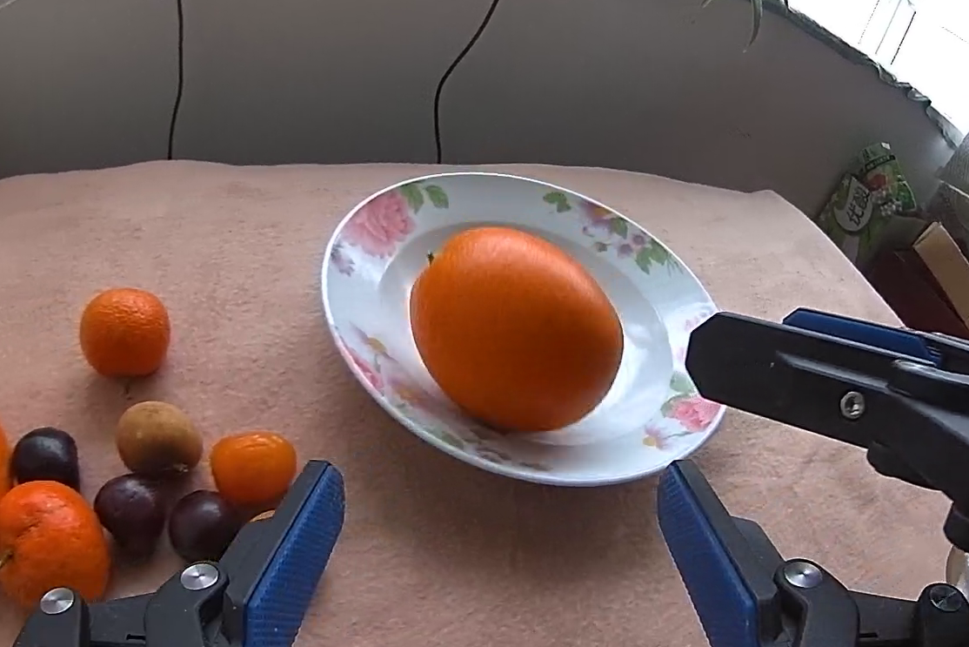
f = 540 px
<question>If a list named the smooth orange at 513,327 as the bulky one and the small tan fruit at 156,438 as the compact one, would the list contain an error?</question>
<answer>no</answer>
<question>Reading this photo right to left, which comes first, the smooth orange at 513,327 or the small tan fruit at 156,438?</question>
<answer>the smooth orange</answer>
